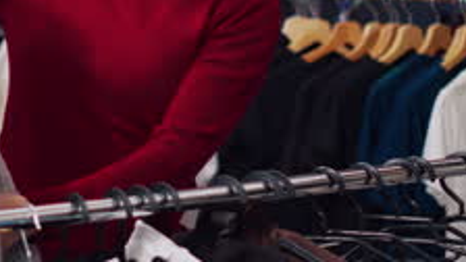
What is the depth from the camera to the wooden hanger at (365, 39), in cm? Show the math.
Edge pixels: (377, 22), (352, 60)
Physical span across the line of sight ≈ 10.8 cm
Apparent span = √((377 - 352)² + (60 - 22)²) = 45 px
Focal length ≈ 1370 px
Depth = focal length · physical span / apparent span = 1370 · 10.8 / 45 = 328.8 cm
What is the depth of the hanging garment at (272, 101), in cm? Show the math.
Edge pixels: (286, 38), (218, 173)
Physical span across the line of sight ≈ 35.4 cm
Apparent span = √((286 - 218)² + (173 - 38)²) = 151 px
Depth = focal length · physical span / apparent span = 1370 · 35.4 / 151 = 321.2 cm
